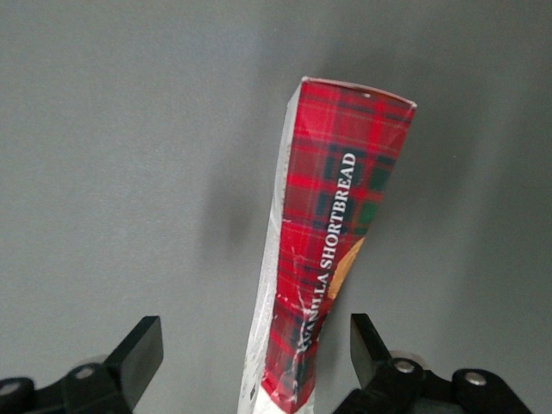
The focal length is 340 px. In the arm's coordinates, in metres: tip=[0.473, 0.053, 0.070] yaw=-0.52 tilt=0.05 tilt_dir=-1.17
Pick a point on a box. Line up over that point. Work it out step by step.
Box: at (332, 250)
Where the gripper would land: (255, 269)
Error right in the picture ≈ 0.029 m
Error up in the picture ≈ 0.049 m
Picture right, in the arm's axes = (cos(yaw), sin(yaw)) = (cos(-0.52), sin(-0.52)) = (0.868, -0.497)
Picture up, in the arm's axes = (-sin(yaw), cos(yaw)) = (0.497, 0.868)
Move = error right × picture right + error up × picture up = 0.029 × (0.868, -0.497) + 0.049 × (0.497, 0.868) = (0.050, 0.028) m
New position = tip + move = (0.473, 0.053) + (0.050, 0.028) = (0.523, 0.081) m
Distance to move = √(0.050² + 0.028²) = 0.057 m
Lined up before the move (within 0.02 m)? 0.057 ≥ 0.02, so no
